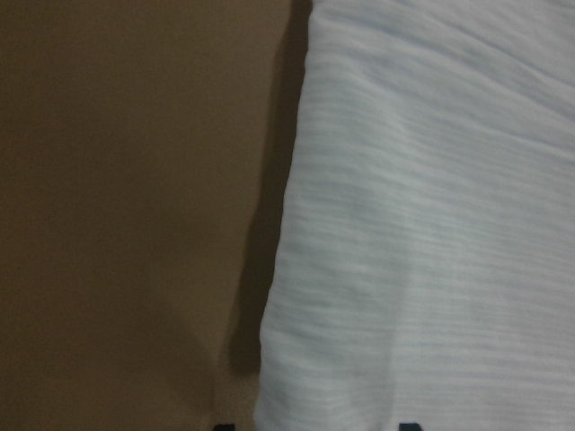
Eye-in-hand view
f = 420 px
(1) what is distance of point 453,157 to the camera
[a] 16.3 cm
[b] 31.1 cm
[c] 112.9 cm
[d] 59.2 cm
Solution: [a]
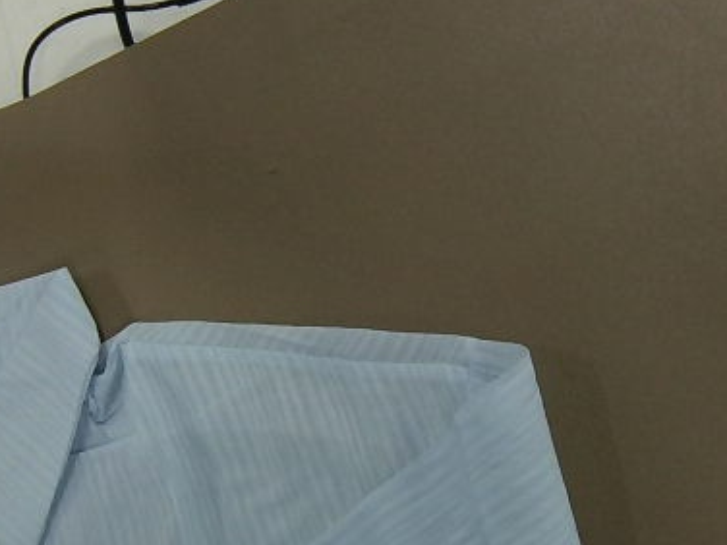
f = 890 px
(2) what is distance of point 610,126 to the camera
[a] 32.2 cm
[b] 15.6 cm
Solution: [a]
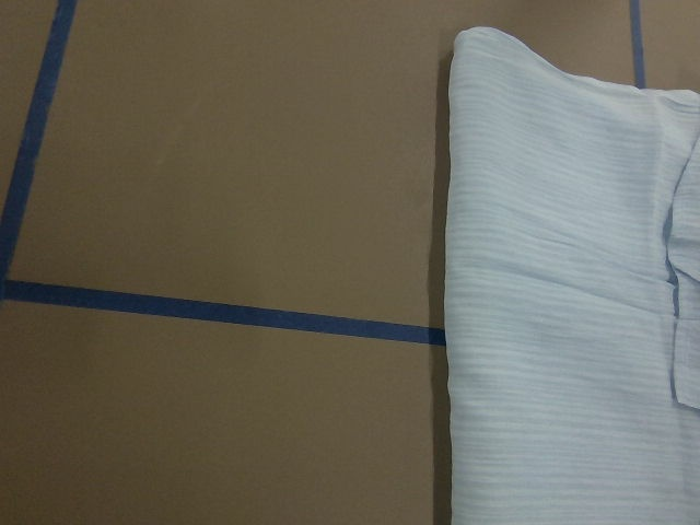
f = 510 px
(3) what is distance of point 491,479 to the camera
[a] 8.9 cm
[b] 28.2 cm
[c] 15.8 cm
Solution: [b]
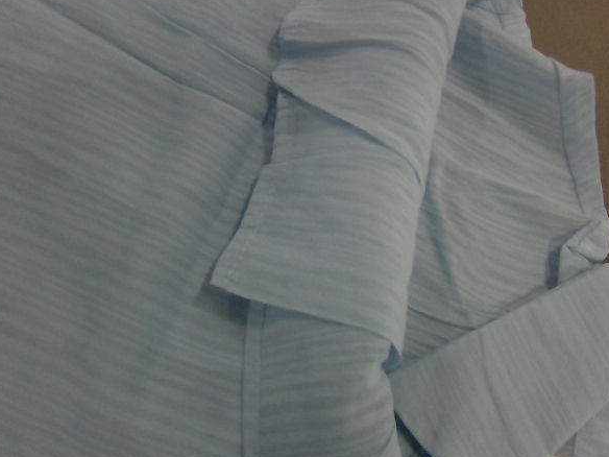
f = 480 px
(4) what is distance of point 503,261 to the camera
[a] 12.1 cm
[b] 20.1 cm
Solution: [b]
